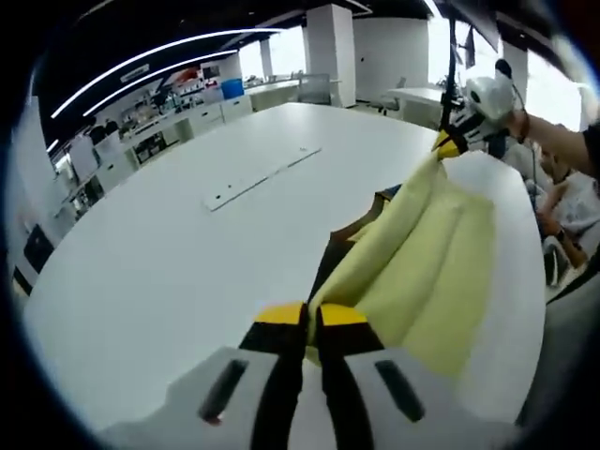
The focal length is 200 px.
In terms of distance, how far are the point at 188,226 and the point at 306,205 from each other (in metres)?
0.202

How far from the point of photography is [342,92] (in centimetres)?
360.8

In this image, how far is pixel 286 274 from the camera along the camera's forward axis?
21.8 centimetres

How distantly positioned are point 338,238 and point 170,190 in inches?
16.32

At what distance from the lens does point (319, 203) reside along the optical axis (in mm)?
304

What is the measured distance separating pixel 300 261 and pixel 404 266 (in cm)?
11.9

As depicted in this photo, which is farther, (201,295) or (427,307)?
(201,295)

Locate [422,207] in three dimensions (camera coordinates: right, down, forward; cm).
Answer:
(15.5, -1.8, 23.7)

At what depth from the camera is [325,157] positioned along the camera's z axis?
0.424 m

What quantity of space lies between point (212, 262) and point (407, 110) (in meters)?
2.695

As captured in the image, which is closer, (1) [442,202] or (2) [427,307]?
(2) [427,307]

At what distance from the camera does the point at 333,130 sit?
558 millimetres

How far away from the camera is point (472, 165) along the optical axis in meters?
0.386

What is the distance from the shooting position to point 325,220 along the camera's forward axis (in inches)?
10.86

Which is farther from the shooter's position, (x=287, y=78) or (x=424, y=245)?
(x=287, y=78)

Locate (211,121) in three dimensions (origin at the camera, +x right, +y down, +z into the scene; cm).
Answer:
(-107.7, -109.9, 180.1)

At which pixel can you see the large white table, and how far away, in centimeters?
(159,271), 22.4 centimeters

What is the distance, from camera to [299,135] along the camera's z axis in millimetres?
546

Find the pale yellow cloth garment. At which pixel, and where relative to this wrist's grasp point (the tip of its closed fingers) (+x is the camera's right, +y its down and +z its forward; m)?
(423, 254), offset (0.132, -0.012, 0.070)
